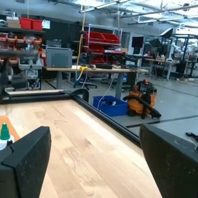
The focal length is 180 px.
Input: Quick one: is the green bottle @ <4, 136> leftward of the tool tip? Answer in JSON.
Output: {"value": true}
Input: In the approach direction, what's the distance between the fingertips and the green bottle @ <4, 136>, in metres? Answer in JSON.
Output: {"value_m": 0.150}
